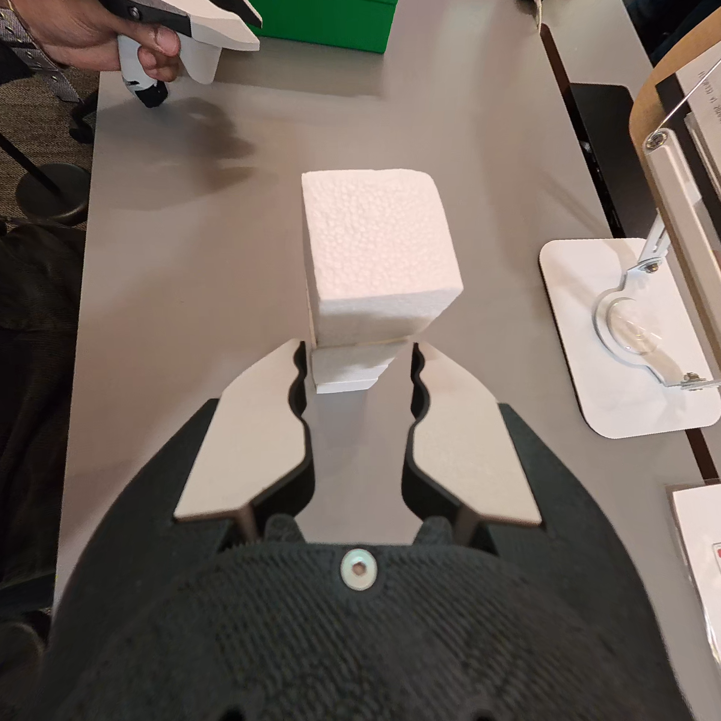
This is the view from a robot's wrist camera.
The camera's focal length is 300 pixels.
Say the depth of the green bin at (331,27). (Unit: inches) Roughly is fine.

15 inches, roughly.

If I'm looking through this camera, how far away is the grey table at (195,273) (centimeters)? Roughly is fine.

It's about 29 centimeters away.

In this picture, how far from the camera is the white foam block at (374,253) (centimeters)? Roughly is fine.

Estimated at 9 centimeters.

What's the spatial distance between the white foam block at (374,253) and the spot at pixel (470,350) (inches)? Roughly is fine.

~10 inches

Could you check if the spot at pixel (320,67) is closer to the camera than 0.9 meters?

yes

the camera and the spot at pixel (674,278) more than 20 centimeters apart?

yes

